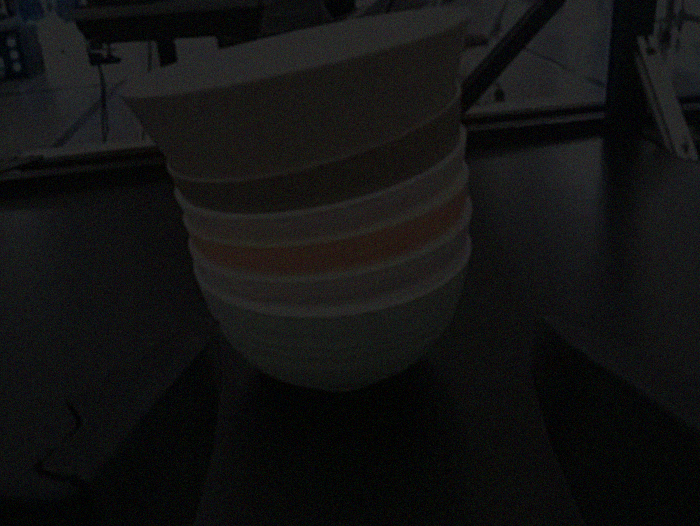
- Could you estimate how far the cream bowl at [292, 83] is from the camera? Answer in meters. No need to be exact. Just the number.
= 0.24
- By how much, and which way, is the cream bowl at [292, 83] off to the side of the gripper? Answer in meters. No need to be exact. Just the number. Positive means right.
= -0.02
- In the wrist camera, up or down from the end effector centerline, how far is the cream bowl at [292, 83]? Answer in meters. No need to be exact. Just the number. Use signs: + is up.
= 0.03
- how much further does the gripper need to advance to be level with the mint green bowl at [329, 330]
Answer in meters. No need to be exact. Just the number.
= 0.16
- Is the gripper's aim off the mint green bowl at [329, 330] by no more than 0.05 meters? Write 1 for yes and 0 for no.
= 0
